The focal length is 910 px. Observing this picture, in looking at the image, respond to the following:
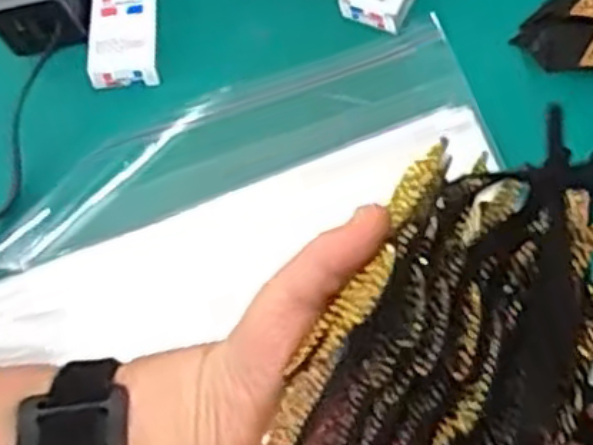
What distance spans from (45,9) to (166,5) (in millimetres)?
70

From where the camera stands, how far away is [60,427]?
346 millimetres

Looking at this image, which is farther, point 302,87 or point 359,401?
point 302,87

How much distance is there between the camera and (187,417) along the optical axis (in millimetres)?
359

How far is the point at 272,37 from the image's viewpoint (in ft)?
1.870

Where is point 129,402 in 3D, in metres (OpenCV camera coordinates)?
(-0.058, 0.063, 0.360)

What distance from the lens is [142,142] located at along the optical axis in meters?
0.551

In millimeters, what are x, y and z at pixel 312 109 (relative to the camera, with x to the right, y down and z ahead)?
(9, -68, 551)

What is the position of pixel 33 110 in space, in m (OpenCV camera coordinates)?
(-0.150, -0.067, 0.566)

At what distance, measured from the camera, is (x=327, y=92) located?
1.809ft

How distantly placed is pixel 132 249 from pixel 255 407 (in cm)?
19.5

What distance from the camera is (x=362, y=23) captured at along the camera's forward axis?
0.555m

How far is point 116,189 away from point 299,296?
236 mm

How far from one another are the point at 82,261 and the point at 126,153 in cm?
6.6

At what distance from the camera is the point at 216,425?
1.170 ft

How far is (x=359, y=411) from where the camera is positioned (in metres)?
0.317

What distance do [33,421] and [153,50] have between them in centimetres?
27.5

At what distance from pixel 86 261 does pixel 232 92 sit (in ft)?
0.411

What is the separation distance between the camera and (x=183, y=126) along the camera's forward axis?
1.813 feet
